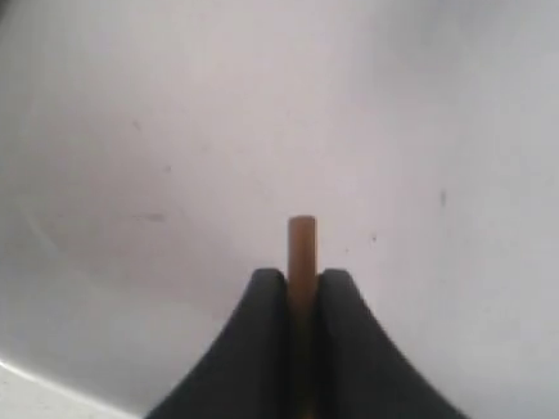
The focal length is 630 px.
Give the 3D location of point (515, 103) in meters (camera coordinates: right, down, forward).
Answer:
(0.059, -0.026, 0.155)

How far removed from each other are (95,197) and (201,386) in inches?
3.09

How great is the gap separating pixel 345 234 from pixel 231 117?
0.040 m

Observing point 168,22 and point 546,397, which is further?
point 546,397

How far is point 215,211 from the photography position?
0.497 ft

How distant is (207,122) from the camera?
0.147 m

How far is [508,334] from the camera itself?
0.165 metres

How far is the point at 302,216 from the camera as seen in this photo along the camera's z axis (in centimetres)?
15.0

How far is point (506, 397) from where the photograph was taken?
0.551 ft

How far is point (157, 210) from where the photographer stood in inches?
5.90

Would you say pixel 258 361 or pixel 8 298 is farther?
pixel 8 298

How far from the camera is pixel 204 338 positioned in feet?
0.513

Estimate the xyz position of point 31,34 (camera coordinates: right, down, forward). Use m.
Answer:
(-0.055, -0.039, 0.139)

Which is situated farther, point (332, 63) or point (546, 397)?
point (546, 397)

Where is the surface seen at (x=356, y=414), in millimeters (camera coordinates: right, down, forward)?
(9, 23, 74)

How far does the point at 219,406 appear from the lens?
76mm

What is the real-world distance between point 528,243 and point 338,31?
0.072 meters

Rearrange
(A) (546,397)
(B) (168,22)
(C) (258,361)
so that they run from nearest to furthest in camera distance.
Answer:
(C) (258,361), (B) (168,22), (A) (546,397)

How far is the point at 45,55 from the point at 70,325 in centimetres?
6.2

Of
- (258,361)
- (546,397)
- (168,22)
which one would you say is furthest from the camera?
(546,397)

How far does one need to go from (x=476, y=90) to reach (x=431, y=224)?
0.114ft

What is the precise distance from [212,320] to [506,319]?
0.074m

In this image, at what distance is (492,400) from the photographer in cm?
16.8
